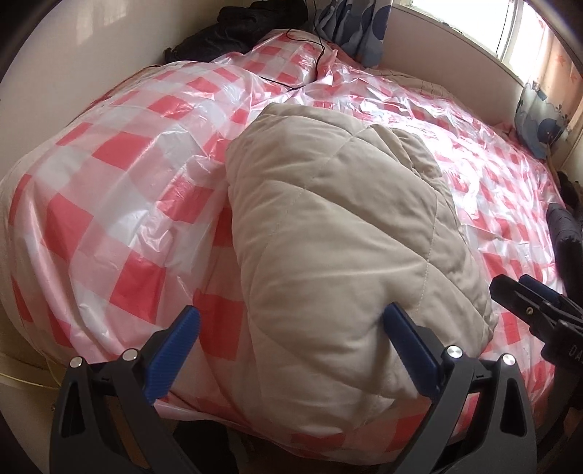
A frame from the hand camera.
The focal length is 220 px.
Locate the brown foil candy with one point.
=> Not found.
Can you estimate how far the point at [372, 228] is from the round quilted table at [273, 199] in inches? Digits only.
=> Not in the image.
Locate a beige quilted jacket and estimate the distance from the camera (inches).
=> [328, 233], 5.4 in
